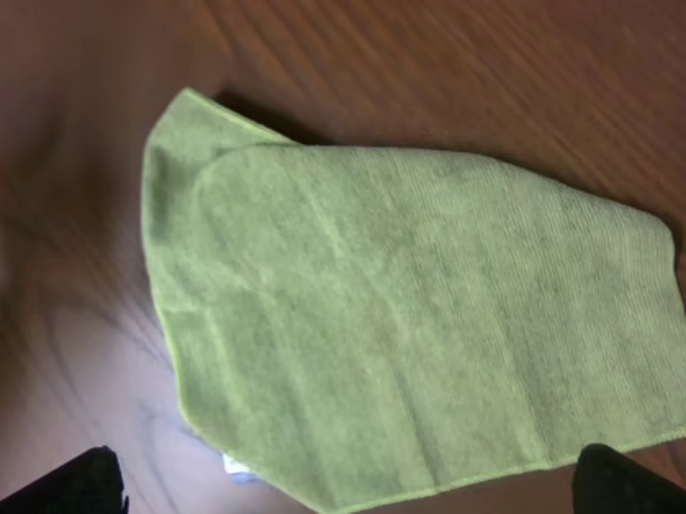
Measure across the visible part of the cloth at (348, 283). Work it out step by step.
True size ≈ 29.6 cm
Opposite edges: (163, 325), (648, 216)
Size in the image = √((648 - 163)² + (325 - 216)²) = 497 px
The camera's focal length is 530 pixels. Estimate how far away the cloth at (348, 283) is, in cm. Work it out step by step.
Distance from the camera = focal length · true size / size in the image = 530 · 29.6 / 497 = 31.6 cm
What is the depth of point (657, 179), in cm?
27.6
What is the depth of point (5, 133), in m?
0.38
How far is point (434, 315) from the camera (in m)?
0.30
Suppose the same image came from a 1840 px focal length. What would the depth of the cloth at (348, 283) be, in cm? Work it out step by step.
Distance from the camera = focal length · true size / size in the image = 1840 · 29.6 / 497 = 109.6 cm
